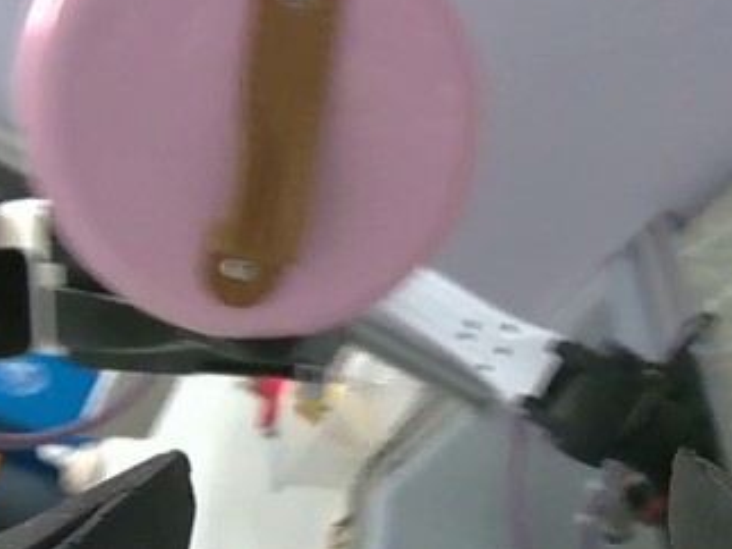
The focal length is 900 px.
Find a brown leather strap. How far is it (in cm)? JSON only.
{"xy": [257, 239], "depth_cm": 20.6}
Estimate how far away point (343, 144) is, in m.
0.21
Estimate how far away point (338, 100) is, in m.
0.20
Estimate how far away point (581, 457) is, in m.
0.65
